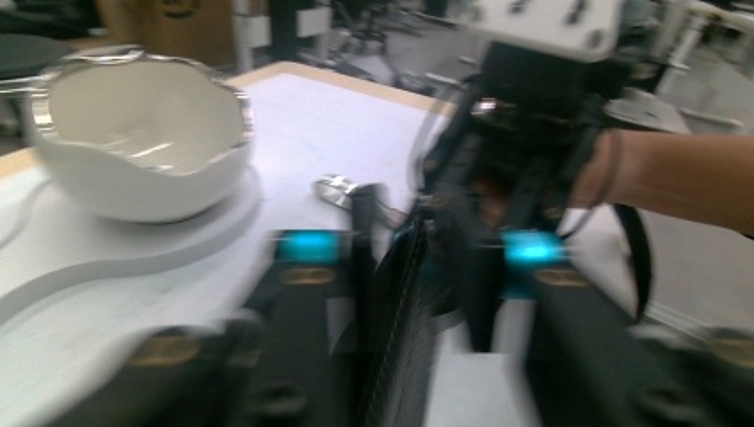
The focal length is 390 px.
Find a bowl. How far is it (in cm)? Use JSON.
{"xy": [141, 134], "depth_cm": 31.5}
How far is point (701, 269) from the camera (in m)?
1.440
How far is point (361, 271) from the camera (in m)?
0.083
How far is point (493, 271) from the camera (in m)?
0.081
